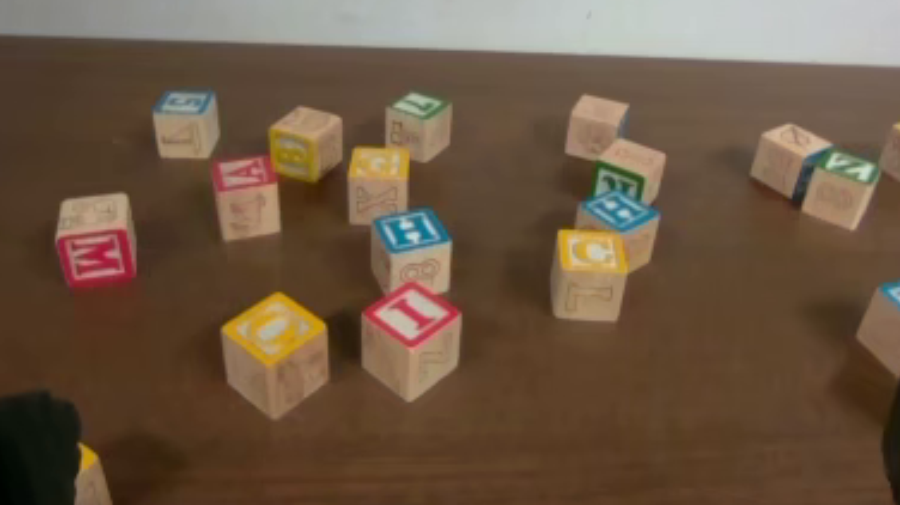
> Is the target, the wooden cube at (274, 336), left or right of where the fingers are? Reply in plain English.
In this image, the wooden cube at (274, 336) sits on the gripper's left.
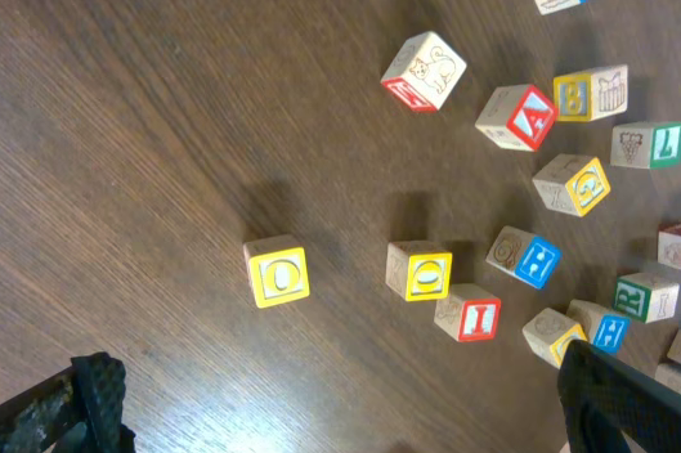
> Is the target, the wooden cube at (426, 67), left or right of where the fingers are? Reply in plain English.
In this image, the wooden cube at (426, 67) sits on the gripper's right.
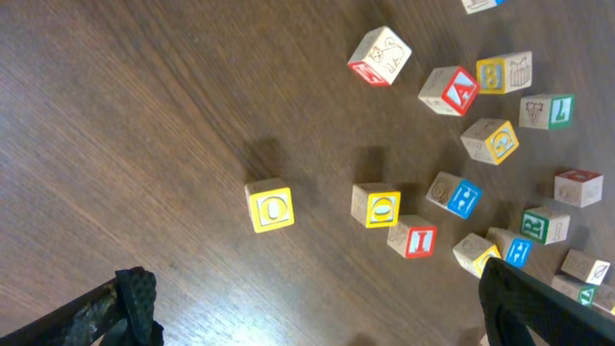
> Is the target, the wooden cube at (381, 56), left or right of where the fingers are? Reply in plain English.
In this image, the wooden cube at (381, 56) sits on the gripper's right.
